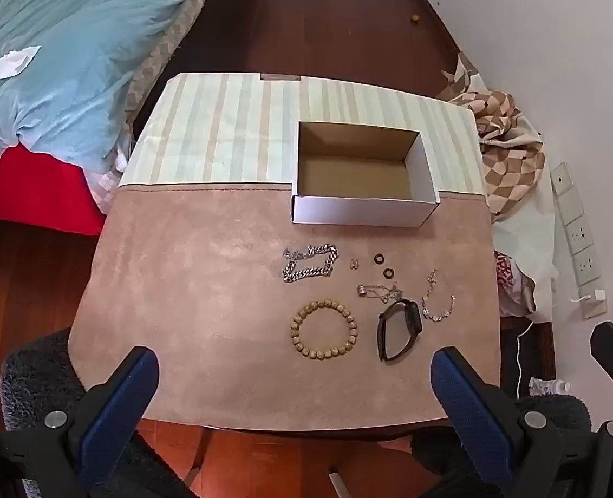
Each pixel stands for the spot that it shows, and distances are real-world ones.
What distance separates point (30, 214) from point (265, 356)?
71.0 centimetres

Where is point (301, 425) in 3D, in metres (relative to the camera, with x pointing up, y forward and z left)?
(-0.202, 0.344, 0.004)

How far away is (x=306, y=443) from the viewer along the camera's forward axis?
2.330 ft

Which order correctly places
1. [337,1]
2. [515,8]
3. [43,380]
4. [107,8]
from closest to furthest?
[43,380]
[107,8]
[515,8]
[337,1]

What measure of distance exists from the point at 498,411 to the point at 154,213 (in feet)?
1.506

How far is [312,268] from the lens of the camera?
0.419 metres

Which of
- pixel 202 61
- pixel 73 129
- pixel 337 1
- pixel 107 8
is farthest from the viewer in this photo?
pixel 337 1

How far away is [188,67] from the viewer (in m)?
1.192

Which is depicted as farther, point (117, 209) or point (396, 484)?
point (396, 484)

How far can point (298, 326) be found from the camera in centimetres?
38.8

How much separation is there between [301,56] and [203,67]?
1.369 ft

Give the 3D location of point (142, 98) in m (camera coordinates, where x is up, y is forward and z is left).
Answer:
(0.318, 0.586, 0.341)

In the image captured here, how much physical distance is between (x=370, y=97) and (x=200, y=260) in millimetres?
408

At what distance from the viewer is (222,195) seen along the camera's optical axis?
452mm

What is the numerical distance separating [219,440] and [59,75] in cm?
83.4

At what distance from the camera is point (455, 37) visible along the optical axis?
1309 millimetres

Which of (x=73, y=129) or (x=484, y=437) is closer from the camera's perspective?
(x=484, y=437)

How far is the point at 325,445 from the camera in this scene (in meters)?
0.710

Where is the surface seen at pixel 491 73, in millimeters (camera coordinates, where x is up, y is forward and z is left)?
(712, 1065, -761)

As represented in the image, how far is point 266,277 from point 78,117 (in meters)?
0.393

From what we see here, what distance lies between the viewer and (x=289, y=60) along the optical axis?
1.241m

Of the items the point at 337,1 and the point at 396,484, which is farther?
the point at 337,1

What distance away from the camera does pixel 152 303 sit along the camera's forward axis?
38.4cm
